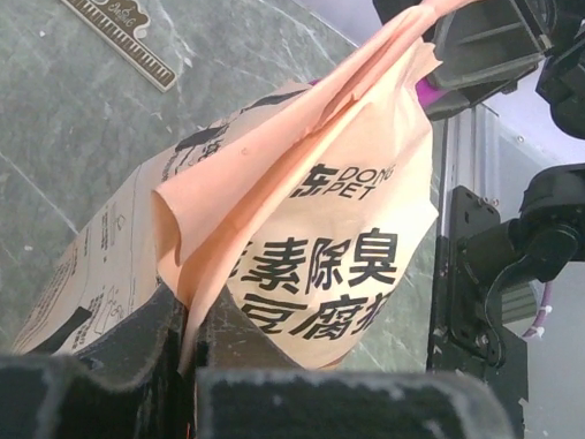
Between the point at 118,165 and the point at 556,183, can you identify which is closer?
the point at 118,165

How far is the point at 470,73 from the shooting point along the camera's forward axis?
281 millimetres

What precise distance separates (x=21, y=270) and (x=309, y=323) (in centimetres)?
22.4

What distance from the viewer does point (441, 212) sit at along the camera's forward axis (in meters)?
0.587

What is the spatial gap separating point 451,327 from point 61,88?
412 millimetres

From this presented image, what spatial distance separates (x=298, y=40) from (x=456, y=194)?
0.253 m

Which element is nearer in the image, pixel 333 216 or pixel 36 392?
pixel 36 392

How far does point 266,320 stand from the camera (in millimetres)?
164

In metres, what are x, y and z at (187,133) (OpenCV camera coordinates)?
(-0.093, -0.076, 0.427)

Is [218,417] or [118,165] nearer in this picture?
[218,417]

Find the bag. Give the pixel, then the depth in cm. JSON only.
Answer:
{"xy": [332, 259], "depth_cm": 16.6}

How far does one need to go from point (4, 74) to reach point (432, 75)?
1.000 ft

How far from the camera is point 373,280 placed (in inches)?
6.98

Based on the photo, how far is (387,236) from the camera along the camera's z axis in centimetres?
17.3

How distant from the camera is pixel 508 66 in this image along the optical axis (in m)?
0.294

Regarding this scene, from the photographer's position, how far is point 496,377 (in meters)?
0.512

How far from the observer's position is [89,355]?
0.078 metres

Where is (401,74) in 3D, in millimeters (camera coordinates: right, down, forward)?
(28, -38, 133)
